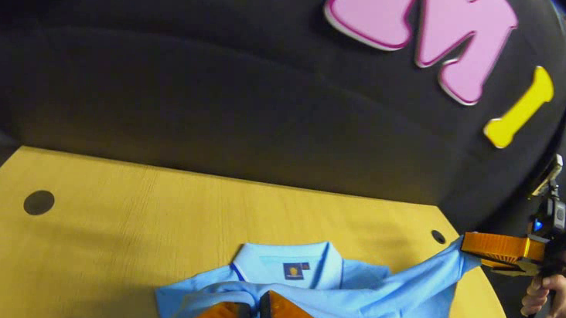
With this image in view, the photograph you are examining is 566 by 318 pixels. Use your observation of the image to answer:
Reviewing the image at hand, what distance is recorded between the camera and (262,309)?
0.108 m

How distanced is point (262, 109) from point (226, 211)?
0.188m

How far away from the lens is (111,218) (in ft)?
0.899

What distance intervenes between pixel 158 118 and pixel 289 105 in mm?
168

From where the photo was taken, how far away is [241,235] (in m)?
0.338

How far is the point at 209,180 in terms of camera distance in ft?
1.373

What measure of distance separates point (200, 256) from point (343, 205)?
313 mm

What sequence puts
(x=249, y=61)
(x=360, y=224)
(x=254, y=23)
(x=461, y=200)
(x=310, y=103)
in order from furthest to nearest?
(x=461, y=200) → (x=360, y=224) → (x=310, y=103) → (x=249, y=61) → (x=254, y=23)

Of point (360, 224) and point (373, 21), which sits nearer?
point (373, 21)

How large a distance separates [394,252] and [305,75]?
0.392 meters

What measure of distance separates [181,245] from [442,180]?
1.937ft

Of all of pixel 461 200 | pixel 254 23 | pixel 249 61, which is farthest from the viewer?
pixel 461 200

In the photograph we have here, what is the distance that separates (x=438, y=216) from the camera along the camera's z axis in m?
0.618

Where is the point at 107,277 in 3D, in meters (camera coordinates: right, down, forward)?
(-0.199, 0.150, 0.199)

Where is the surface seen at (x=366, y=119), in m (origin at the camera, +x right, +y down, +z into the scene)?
(0.122, -0.067, 0.342)

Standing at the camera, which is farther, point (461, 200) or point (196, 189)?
point (461, 200)

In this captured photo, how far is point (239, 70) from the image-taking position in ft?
0.835

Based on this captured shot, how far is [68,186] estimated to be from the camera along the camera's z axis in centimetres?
28.1

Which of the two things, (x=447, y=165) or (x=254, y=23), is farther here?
(x=447, y=165)

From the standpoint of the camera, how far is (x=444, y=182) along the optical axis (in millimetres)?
533

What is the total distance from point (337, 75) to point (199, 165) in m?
0.255

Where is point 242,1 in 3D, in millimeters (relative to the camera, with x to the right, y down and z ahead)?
(-33, -175, 191)

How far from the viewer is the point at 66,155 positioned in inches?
12.90
